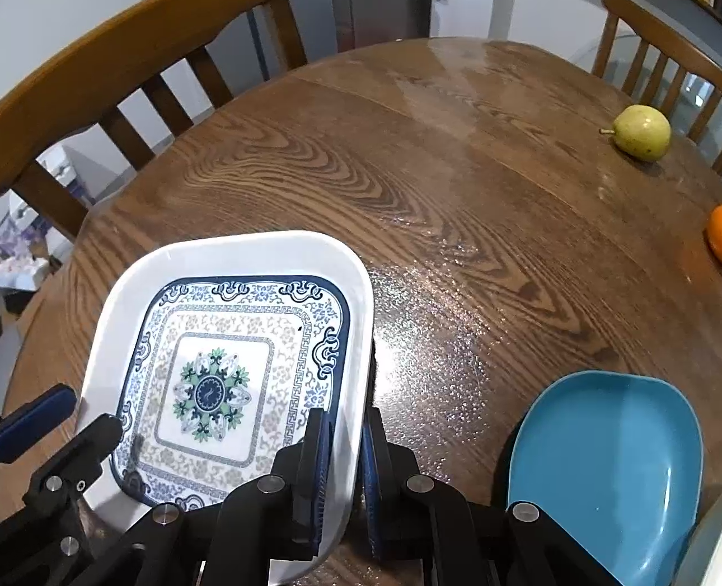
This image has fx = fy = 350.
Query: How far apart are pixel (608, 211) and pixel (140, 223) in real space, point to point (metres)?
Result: 0.343 m
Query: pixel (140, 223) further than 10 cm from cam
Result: Yes
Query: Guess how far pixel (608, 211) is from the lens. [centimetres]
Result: 20.5 cm
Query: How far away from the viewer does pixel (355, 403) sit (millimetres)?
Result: 124 mm
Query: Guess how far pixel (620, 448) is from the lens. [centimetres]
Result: 12.5 cm
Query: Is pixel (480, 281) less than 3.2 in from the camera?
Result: No
